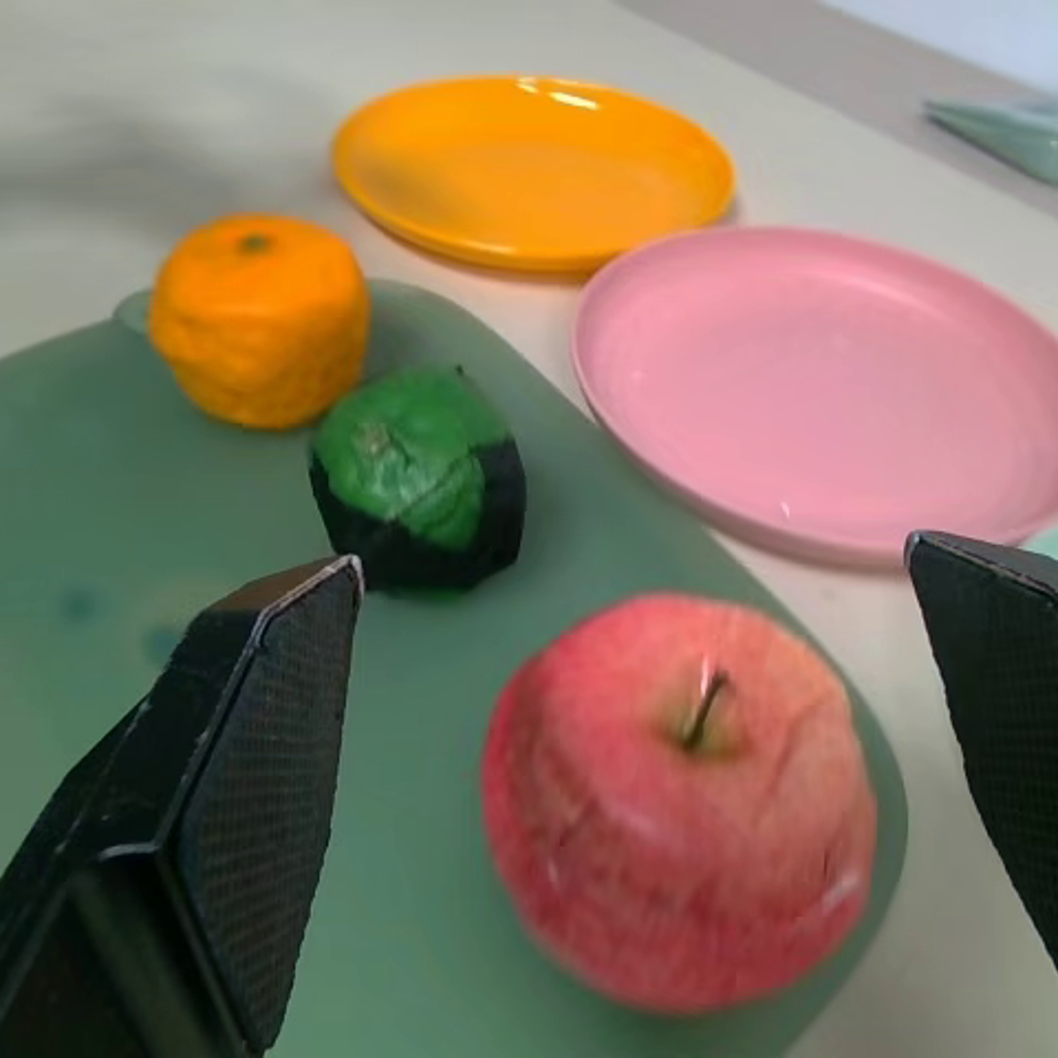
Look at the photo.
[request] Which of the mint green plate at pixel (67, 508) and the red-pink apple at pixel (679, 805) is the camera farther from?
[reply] The farther one is the mint green plate.
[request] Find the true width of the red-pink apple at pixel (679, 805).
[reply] I'd put it at 6.8 cm.
